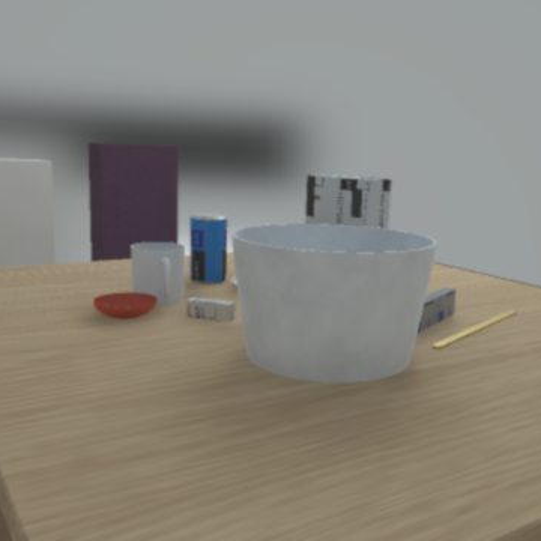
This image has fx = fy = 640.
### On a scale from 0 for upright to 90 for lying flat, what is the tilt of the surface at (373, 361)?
9 degrees.

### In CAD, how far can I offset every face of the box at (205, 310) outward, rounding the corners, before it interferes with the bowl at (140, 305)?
41 millimeters.

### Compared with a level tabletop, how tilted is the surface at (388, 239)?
84 degrees.

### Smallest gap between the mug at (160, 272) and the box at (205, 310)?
39 millimeters.

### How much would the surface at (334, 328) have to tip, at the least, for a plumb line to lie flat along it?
9 degrees.

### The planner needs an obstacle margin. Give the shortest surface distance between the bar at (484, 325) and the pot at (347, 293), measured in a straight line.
40 millimeters.

